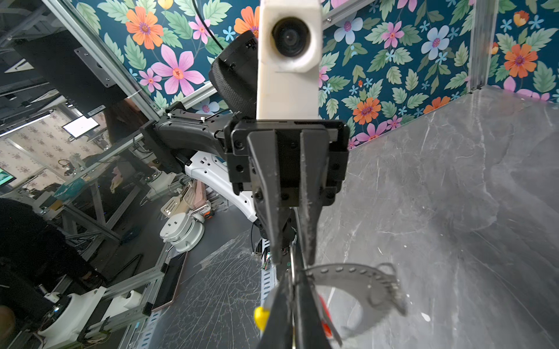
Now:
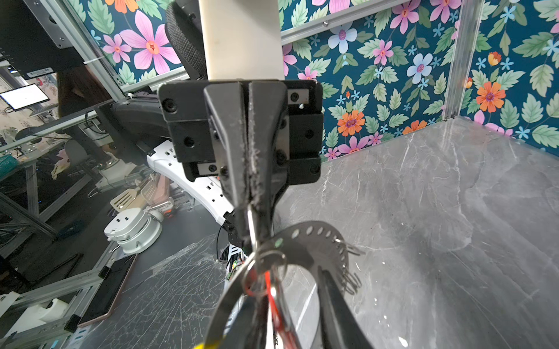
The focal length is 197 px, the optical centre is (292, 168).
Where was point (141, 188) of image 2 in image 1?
[183, 195]
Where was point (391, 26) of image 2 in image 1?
[399, 6]
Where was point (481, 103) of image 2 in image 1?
[510, 68]
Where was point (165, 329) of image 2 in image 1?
[217, 312]
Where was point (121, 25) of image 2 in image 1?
[151, 59]
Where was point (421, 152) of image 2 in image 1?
[443, 131]
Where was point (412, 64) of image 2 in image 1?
[426, 40]
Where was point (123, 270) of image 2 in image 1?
[178, 265]
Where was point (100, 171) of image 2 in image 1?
[148, 183]
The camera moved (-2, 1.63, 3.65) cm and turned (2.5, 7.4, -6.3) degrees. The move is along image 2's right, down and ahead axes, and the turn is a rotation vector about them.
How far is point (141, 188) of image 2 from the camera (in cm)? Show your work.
Same point in image 1: (183, 195)
Lens distortion: small
Without the rotation = (183, 195) rotated by (-2.5, -7.4, 6.3) degrees = (143, 192)
Shift in y = 192 − 188 = 4 px, too small to triangulate
Depth by eye ≈ 78.8 cm
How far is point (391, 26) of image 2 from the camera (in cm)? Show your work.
Same point in image 1: (399, 6)
Lens distortion: small, but non-square pixels can throw off triangulation
Depth by eye ≈ 58.6 cm
